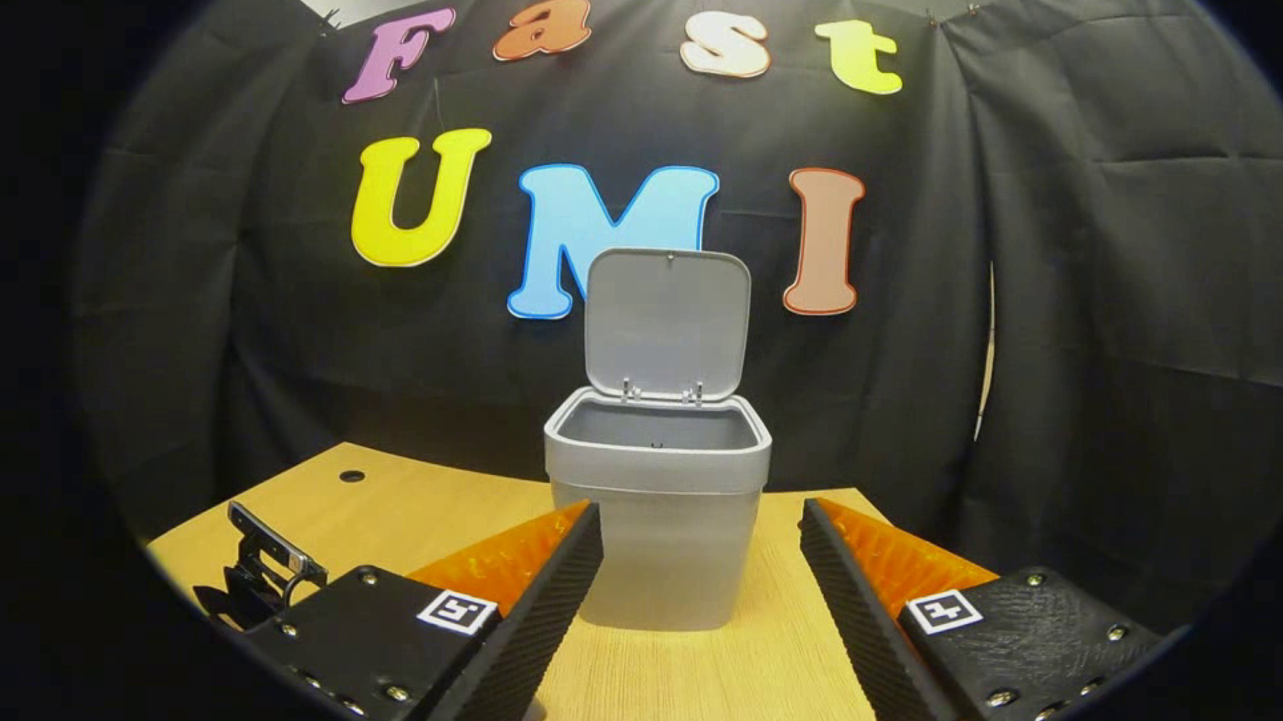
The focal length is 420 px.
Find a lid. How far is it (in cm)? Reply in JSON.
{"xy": [667, 295], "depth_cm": 46.8}
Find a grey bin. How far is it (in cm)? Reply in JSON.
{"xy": [655, 435], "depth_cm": 49.9}
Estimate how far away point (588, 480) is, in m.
0.310
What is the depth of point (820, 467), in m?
0.792
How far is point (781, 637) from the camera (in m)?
0.326
